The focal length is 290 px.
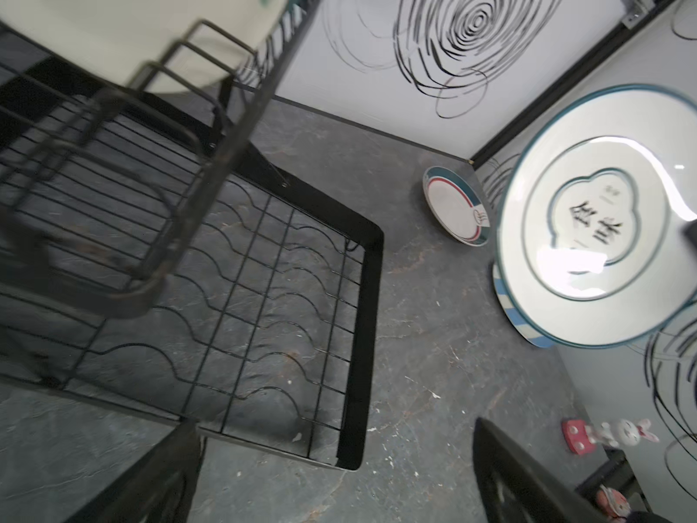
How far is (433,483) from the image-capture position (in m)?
0.372

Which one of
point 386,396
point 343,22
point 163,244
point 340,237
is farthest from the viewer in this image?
point 343,22

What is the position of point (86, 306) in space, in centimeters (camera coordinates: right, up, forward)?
(-7.5, -1.2, 8.0)

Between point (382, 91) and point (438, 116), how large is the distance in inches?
6.96

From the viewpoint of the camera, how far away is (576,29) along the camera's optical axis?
0.625m

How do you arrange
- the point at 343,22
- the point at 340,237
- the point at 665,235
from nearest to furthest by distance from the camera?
the point at 665,235
the point at 340,237
the point at 343,22

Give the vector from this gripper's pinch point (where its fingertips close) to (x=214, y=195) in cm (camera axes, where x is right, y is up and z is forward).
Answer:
(-4.7, 7.5, 1.6)

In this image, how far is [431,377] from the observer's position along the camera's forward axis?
1.456 feet

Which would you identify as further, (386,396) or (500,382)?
(500,382)

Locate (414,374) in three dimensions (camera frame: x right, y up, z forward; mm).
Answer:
(96, -155, 431)

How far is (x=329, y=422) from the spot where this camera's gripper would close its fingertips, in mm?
274

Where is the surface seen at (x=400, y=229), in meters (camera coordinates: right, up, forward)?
(0.098, 0.057, 0.561)

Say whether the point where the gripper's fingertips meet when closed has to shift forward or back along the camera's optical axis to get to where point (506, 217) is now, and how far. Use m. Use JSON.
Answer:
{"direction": "forward", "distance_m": 0.151}

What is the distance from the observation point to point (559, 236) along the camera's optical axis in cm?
26.1

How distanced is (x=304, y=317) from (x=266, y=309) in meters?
0.050

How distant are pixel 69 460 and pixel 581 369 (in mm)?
852

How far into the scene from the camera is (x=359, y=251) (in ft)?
1.486

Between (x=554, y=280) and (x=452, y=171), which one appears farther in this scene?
(x=452, y=171)

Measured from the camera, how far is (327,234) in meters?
0.431

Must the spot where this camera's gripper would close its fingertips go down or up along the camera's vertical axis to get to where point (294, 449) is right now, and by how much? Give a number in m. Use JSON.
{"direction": "down", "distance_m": 0.134}

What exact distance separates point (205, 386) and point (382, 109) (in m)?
0.625

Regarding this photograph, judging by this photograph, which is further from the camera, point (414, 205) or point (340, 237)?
point (414, 205)

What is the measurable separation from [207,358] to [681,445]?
0.824 m

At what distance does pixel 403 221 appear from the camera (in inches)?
22.65

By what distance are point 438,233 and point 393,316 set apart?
0.790 feet

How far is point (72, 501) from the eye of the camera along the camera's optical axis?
0.697 ft

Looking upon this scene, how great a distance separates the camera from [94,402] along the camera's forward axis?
0.208 m
